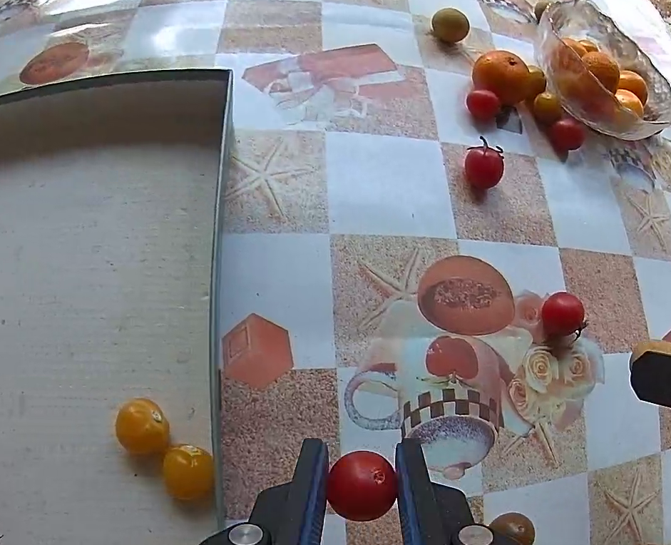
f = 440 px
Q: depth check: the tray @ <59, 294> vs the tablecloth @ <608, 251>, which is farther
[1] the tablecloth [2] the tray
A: [1]
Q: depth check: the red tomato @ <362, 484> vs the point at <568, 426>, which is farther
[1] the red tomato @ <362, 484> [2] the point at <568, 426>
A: [2]
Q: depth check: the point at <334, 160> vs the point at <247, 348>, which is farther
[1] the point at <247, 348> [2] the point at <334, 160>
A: [2]
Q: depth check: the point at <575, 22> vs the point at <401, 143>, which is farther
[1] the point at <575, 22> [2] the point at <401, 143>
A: [1]
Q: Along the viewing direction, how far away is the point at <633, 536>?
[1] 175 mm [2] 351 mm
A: [1]
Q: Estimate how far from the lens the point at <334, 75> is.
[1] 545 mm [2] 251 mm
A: [2]
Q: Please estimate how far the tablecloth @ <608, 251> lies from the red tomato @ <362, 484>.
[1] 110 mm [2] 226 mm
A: [2]
